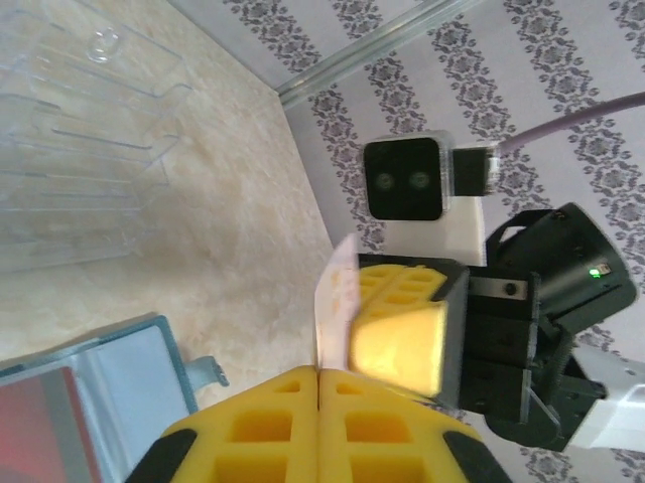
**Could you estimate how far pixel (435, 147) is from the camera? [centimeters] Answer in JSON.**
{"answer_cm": 18}

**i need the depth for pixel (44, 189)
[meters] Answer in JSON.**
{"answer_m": 0.24}

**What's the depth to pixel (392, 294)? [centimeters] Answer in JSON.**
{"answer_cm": 15}

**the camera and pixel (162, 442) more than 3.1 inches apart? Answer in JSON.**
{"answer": false}

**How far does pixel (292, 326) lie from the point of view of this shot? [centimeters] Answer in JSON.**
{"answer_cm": 47}

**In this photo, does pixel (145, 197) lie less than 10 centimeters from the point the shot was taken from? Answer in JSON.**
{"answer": false}

